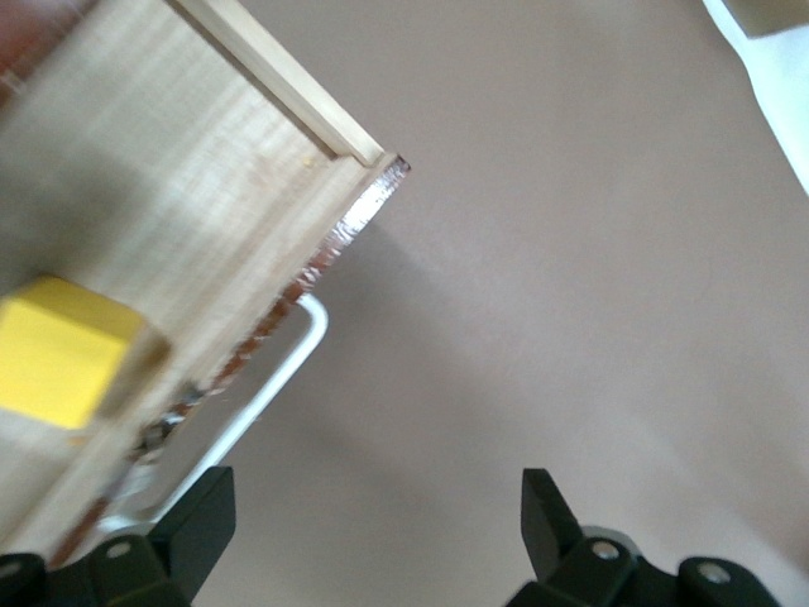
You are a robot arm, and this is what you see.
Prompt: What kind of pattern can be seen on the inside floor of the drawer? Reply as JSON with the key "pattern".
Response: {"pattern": "wood grain"}

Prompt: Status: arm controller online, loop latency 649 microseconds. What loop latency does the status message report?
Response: The reported loop latency is 649 microseconds.

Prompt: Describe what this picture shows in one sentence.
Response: A robot gripper's black fingers are near an open wooden drawer with a metal handle and a yellow block inside, above a plain greyish-brown surface.

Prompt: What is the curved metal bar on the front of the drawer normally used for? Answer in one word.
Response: Pulling

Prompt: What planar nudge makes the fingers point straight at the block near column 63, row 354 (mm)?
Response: In the wrist camera view, aligning the jaws with the block near column 63, row 354 takes a move of 147 millimetres to the left and 36 millimetres up.

